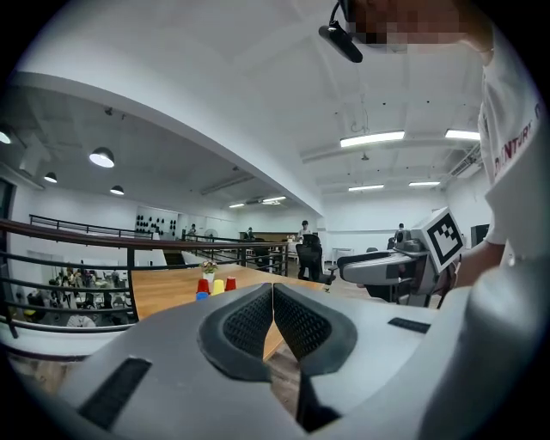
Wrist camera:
[request] Range to the spot at 194,162? Report lengths in m.
[reply] 3.39 m
[request] Range to the spot at 306,331? Report lengths in m.
[reply] 0.06 m
[request] Range to the spot at 293,254? Report lengths in m.
[reply] 2.81 m
[request] Range to the spot at 302,189? Report lengths in m.
[reply] 3.50 m
